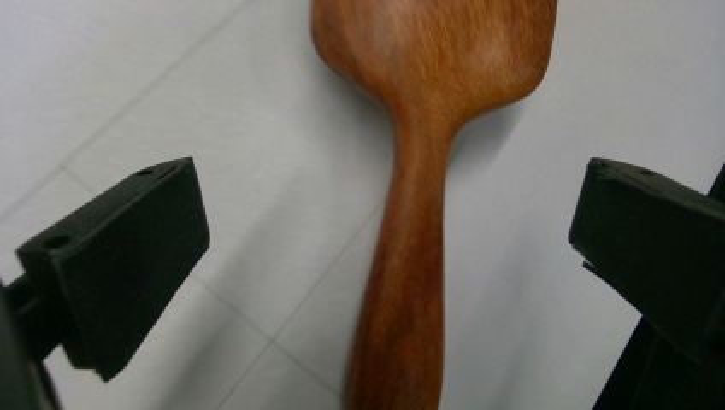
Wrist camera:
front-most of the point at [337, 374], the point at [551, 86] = The point at [337, 374].
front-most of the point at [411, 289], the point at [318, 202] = The point at [411, 289].
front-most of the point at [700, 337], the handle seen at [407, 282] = The point at [700, 337].
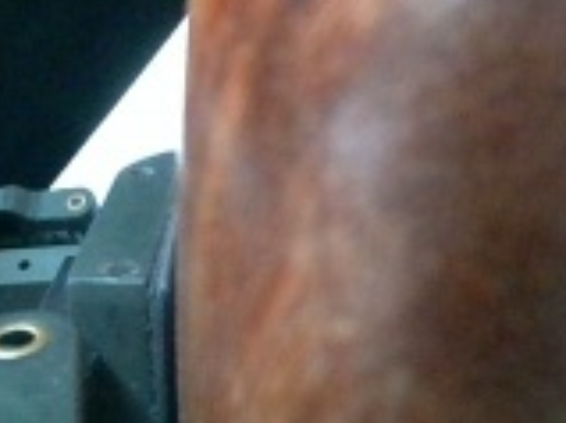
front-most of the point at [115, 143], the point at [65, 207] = The point at [65, 207].
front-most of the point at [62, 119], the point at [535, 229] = The point at [535, 229].
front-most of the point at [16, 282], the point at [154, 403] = The point at [154, 403].
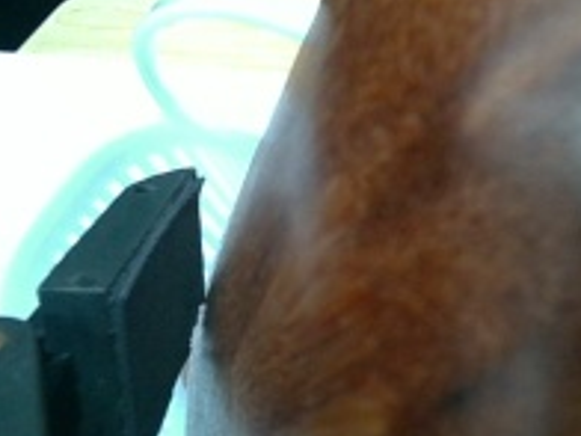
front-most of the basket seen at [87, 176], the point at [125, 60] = The basket seen at [87, 176].
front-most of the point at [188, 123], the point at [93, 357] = The point at [93, 357].
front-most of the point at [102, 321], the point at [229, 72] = The point at [102, 321].
